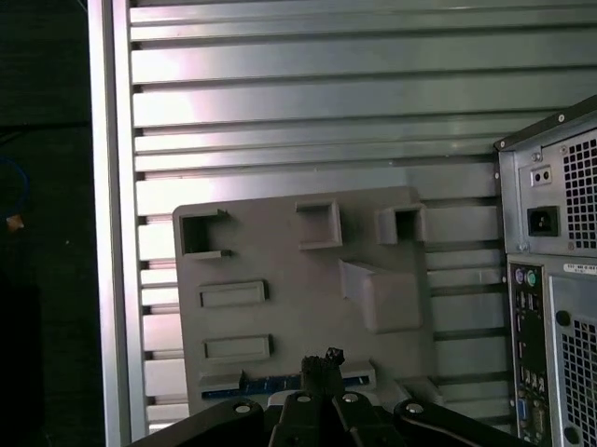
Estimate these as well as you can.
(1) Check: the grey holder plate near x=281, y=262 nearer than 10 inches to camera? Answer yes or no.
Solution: No
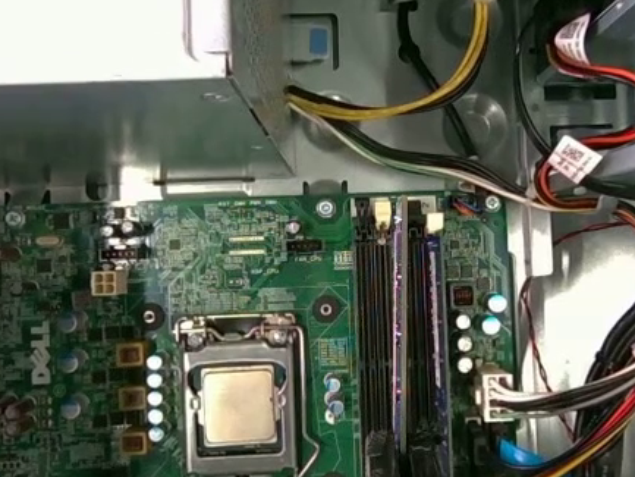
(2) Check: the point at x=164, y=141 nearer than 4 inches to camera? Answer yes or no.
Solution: No
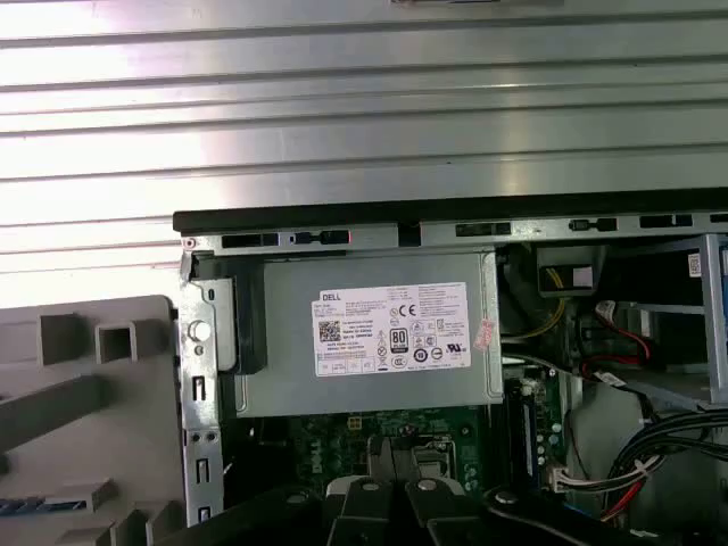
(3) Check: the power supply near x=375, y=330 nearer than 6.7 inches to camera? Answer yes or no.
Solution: No
